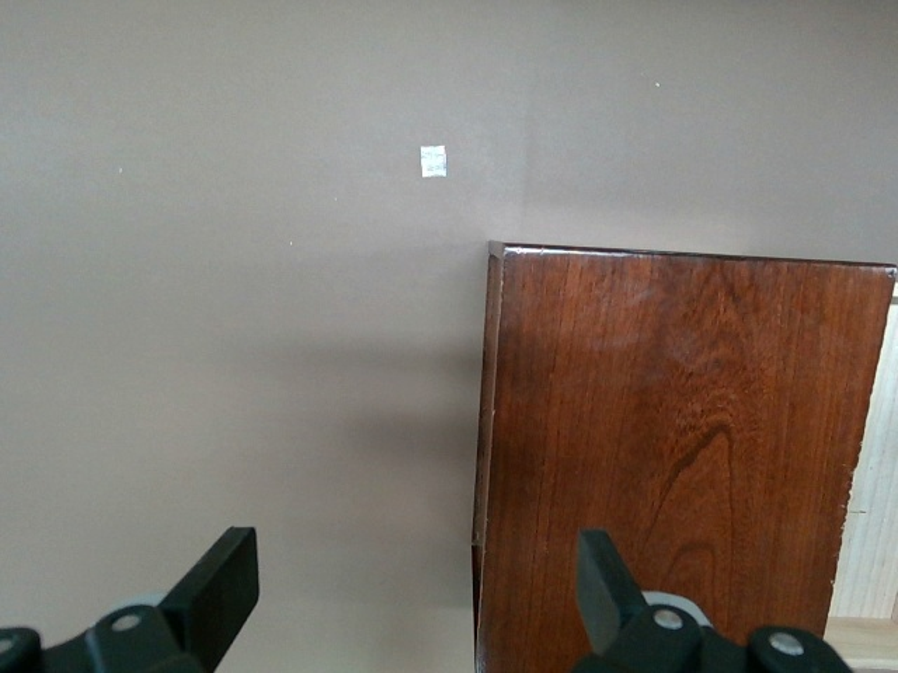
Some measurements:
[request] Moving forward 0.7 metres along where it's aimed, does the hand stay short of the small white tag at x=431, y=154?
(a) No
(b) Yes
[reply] (a)
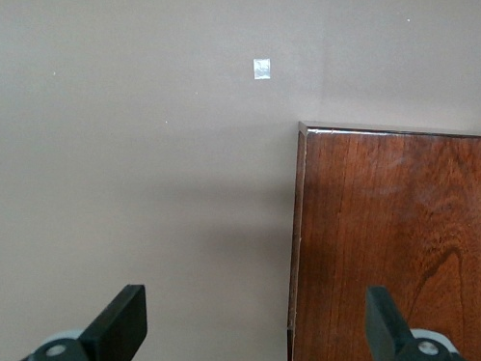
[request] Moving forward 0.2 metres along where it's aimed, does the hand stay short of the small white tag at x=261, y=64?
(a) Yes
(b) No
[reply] (a)
